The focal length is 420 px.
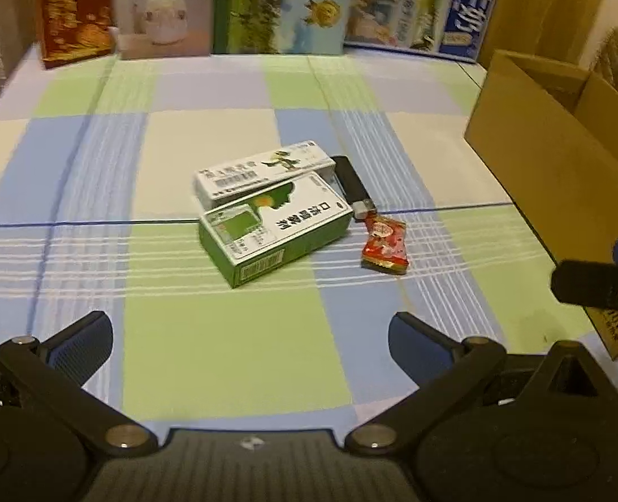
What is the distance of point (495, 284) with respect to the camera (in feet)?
1.19

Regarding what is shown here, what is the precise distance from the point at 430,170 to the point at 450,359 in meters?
0.39

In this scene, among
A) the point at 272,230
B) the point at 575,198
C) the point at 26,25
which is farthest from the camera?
the point at 26,25

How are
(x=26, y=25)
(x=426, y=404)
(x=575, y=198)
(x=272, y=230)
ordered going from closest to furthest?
1. (x=426, y=404)
2. (x=272, y=230)
3. (x=575, y=198)
4. (x=26, y=25)

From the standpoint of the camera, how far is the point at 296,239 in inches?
12.69

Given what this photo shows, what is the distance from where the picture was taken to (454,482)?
0.171ft

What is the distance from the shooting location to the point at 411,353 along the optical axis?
12.5cm

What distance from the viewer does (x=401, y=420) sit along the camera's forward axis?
7.0cm

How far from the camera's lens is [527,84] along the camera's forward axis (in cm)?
38.3

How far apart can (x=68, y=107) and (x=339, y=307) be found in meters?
0.39

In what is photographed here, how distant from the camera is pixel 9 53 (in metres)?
1.12

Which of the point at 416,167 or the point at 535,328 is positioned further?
the point at 416,167

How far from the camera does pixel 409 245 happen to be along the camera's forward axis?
1.236ft

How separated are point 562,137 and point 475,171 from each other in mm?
132

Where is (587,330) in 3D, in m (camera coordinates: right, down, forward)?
(0.273, 0.082, 0.342)

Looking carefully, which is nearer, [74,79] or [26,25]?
[74,79]

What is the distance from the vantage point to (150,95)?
0.46 meters

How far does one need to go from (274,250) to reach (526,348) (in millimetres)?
228

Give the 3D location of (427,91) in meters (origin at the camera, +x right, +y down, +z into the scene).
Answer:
(0.182, -0.231, 0.583)

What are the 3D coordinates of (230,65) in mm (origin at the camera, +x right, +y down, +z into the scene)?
(-104, -255, 538)

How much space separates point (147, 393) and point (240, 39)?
0.49 metres

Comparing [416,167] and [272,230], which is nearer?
[272,230]

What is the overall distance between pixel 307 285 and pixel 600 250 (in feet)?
0.91
